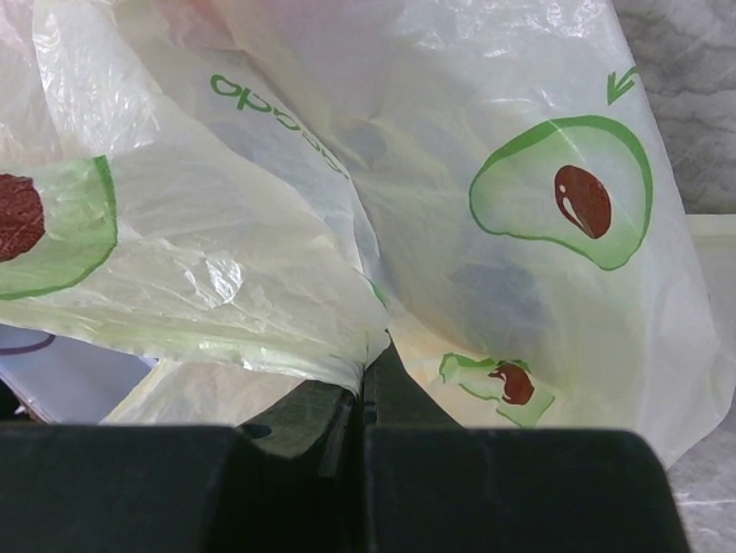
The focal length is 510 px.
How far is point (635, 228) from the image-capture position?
0.552 ft

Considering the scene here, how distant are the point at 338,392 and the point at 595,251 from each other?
12.7 cm

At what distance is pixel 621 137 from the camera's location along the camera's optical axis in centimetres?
16.5

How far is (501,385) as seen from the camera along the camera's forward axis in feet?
0.71

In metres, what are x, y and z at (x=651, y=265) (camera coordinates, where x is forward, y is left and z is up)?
(0.166, -0.095, 0.004)

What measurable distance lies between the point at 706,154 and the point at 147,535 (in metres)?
0.20

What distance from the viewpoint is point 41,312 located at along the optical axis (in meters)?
0.14

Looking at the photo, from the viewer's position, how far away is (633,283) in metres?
0.17

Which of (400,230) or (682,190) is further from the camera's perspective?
(400,230)

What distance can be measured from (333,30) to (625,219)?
133 millimetres

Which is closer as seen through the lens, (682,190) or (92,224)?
(92,224)

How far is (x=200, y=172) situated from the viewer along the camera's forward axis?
0.465 feet

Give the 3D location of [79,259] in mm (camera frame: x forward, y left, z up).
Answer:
(140, 78, 5)

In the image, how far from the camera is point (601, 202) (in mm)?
176

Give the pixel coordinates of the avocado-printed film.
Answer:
(480, 160)

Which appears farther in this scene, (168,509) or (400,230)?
(400,230)

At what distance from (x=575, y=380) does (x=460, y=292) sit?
0.196 ft

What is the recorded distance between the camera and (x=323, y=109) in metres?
0.22
